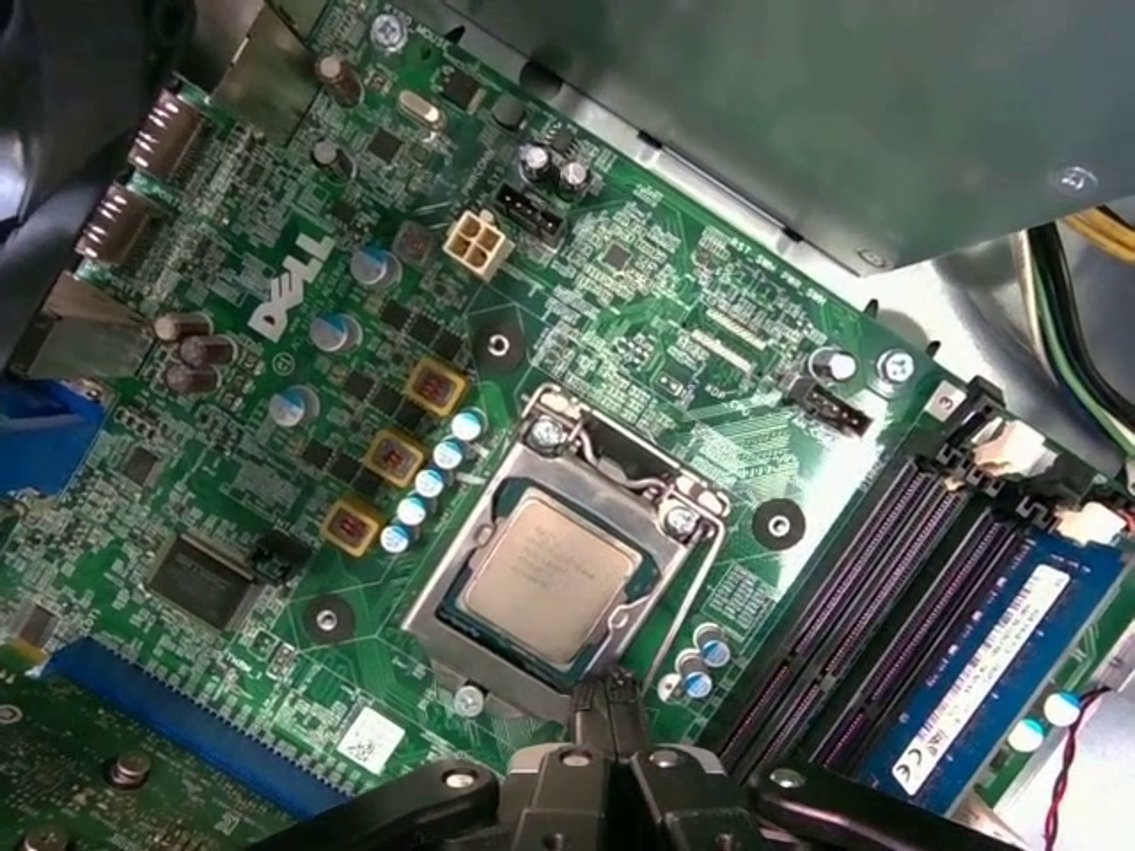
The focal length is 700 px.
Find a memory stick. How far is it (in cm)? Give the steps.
Pixel: (994, 658)
Edges: (947, 633), (1033, 696)
Size in pixels = √((1033 − 947)² + (696 − 633)²) = 107 px
Actual size ≈ 2.3 cm
Distance = focal length × actual size / size in pixels = 700 × 2.3 / 107 = 15.0 cm
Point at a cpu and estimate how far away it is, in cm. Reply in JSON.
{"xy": [554, 571], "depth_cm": 15.6}
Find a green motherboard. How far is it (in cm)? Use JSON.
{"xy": [268, 445], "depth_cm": 16.0}
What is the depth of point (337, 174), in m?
0.149
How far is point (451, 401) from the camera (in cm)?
15.0
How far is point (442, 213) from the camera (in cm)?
15.5
